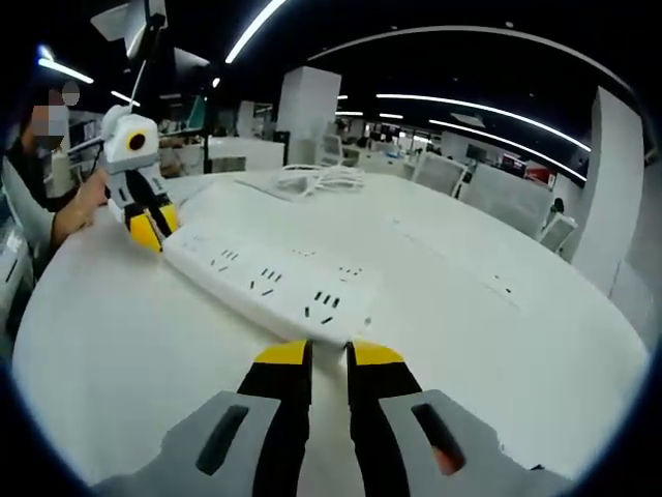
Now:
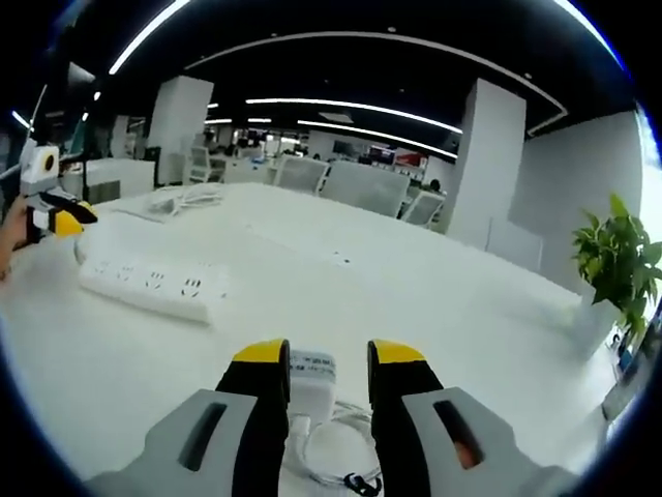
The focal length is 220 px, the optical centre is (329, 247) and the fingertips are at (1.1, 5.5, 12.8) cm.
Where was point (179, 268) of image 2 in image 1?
[307, 271]
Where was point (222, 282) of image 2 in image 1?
[369, 301]
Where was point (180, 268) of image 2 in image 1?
[309, 272]
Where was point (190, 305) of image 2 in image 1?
[316, 335]
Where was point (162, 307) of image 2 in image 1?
[270, 324]
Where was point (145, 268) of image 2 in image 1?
[255, 261]
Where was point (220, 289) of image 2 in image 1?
[365, 311]
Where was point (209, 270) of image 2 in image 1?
[354, 282]
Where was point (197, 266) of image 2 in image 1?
[335, 272]
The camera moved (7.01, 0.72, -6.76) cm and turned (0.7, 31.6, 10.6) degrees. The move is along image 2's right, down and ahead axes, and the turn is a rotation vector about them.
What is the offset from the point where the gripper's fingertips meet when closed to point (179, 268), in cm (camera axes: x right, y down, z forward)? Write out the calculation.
Same point in image 1: (307, 271)
Lens distortion: too large to triangulate
Depth ≈ 20.7 cm
Right of the camera ≈ -17.1 cm
Down from the camera ≈ 2.4 cm
From the fingertips = (right, down, depth) − fingertips = (-17.1, 2.4, 20.7) − (1.1, 5.5, 12.8) = (-18.2, -3.1, 7.9) cm
Between the fingers? no
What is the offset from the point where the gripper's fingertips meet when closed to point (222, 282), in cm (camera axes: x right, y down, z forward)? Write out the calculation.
Same point in image 1: (369, 301)
Lens distortion: too large to triangulate
Depth ≈ 23.3 cm
Right of the camera ≈ -12.5 cm
Down from the camera ≈ 4.0 cm
From the fingertips = (right, down, depth) − fingertips = (-12.5, 4.0, 23.3) − (1.1, 5.5, 12.8) = (-13.6, -1.5, 10.5) cm
Between the fingers? no
